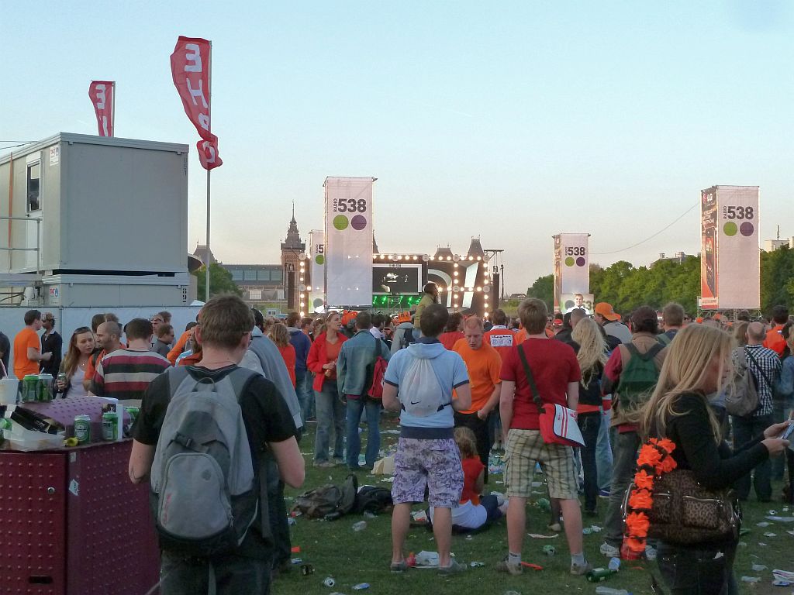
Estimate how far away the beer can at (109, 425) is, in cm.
476.0
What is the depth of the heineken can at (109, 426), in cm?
476.0
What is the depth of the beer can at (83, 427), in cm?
466.0
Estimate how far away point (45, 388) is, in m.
4.57
